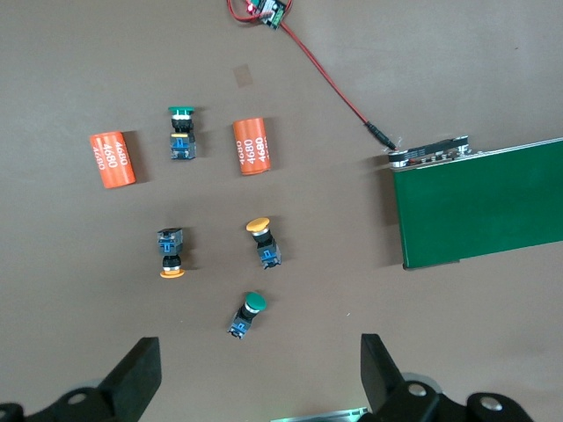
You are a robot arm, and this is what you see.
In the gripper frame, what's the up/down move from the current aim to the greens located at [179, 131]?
up by 156 millimeters
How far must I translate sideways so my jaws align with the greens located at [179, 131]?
left by 146 millimeters
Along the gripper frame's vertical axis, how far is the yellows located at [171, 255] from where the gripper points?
down by 37 millimeters
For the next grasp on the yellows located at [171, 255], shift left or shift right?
left
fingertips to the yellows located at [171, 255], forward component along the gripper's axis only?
385 millimeters
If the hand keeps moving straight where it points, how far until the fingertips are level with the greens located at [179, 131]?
357 millimeters
